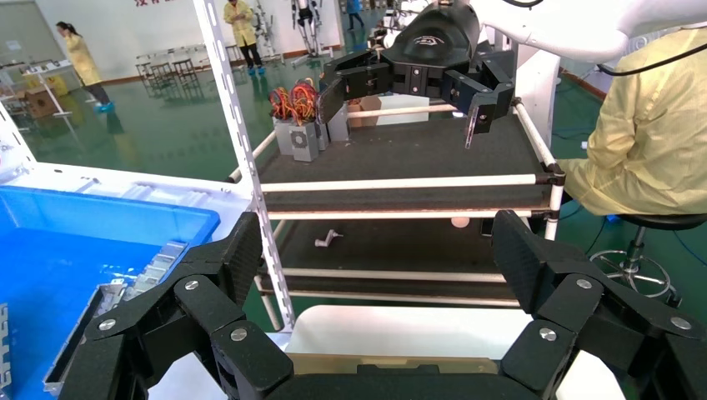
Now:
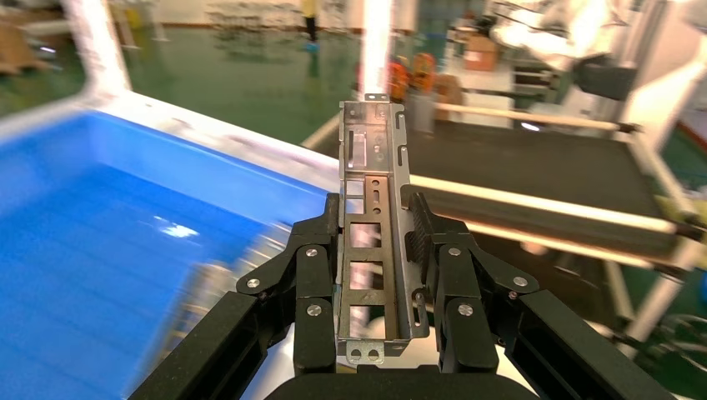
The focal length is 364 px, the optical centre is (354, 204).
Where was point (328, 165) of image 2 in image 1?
[223, 189]
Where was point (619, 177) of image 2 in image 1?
[508, 145]
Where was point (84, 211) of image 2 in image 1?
[4, 267]
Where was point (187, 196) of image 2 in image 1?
[95, 238]
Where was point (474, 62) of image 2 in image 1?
hidden
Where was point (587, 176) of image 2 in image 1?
[482, 150]
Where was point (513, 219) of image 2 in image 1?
[419, 200]
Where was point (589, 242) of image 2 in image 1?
[484, 205]
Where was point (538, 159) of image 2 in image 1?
[442, 144]
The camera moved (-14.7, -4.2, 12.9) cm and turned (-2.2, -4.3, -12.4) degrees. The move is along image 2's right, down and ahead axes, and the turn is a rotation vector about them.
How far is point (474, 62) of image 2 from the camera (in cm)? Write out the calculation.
Same point in image 1: hidden, so can't triangulate
Depth ≈ 287.3 cm
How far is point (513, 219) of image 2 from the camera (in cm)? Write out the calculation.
Same point in image 1: (419, 200)
Lens distortion: small
Without the rotation = (419, 200) rotated by (2.2, 4.3, 12.4) degrees = (448, 203)
Parallax in x = 448 - 513 = -65 px
Pixels from centre = 448 - 354 = 94 px
Depth = (focal length × move right - pixels from centre × move ahead) / parallax = (364 × (-14.7) - 94 × 12.9) / (-65) = (-5350.8 - 1212.6) / (-65) = -6563.4 / (-65) = 101.0 cm
